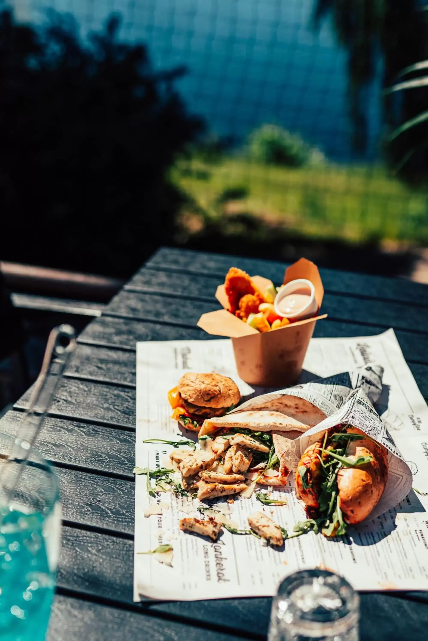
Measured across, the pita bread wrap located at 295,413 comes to 78 millimeters.
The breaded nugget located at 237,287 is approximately 38 millimeters in width.
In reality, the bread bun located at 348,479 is 94 millimeters wide.
